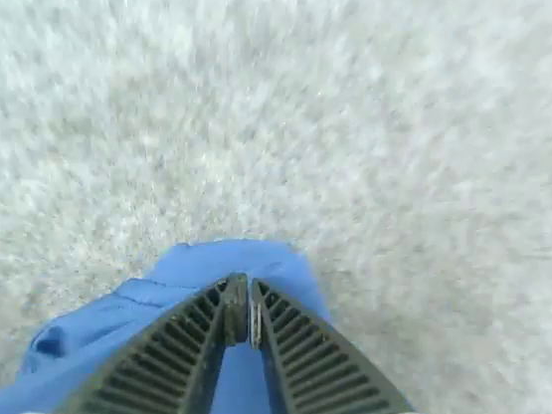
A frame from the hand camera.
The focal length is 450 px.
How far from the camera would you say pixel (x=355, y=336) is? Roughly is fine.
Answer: Approximately 7 in.
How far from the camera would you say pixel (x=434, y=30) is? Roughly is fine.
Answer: Approximately 8 in.
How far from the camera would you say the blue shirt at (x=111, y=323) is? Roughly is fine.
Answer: Approximately 6 in.
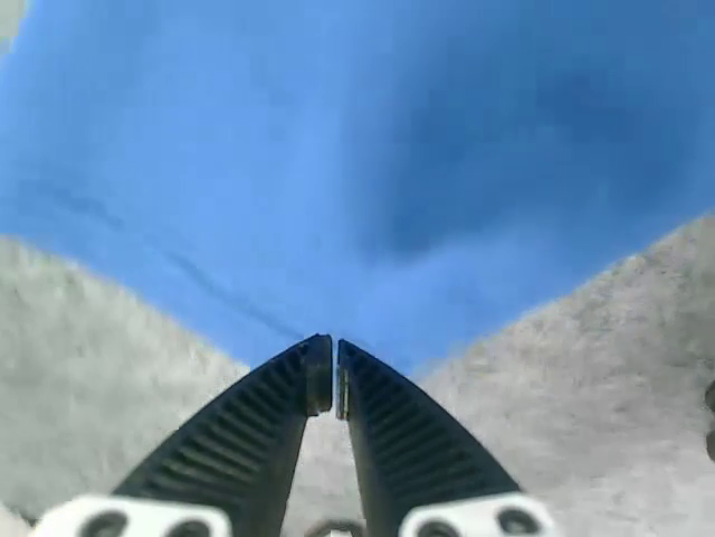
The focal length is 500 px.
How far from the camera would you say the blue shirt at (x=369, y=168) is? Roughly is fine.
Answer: Approximately 6 in.
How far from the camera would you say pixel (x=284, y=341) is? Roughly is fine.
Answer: Approximately 8 in.
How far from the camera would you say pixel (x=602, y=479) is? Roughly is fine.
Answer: Approximately 9 in.
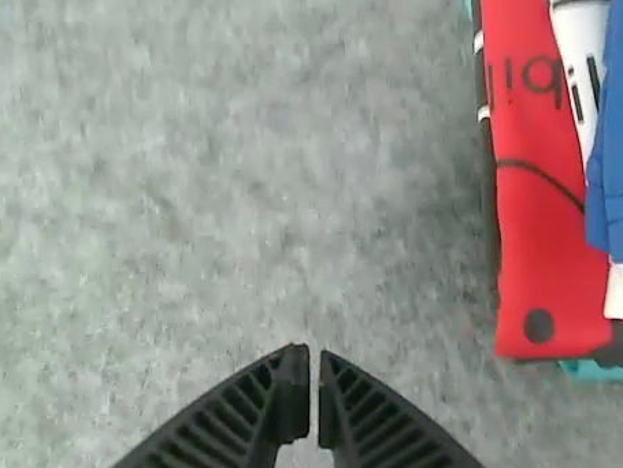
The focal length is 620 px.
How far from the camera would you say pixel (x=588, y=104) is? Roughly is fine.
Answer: Approximately 7 in.
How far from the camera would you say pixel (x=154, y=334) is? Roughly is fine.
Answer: Approximately 9 in.
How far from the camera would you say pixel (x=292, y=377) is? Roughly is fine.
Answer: Approximately 5 in.
